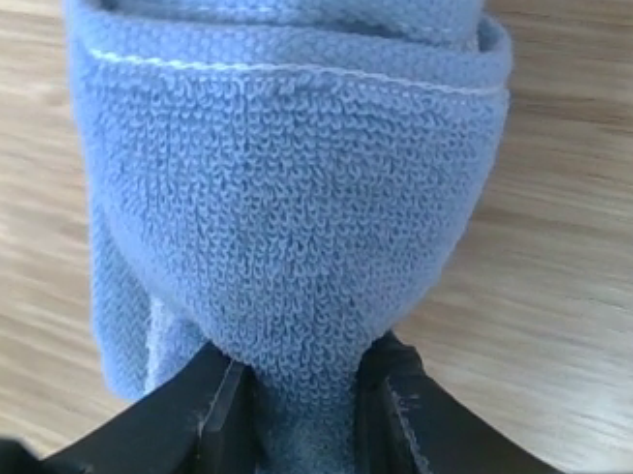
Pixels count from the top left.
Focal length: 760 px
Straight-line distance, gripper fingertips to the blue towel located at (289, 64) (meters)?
0.069 meters
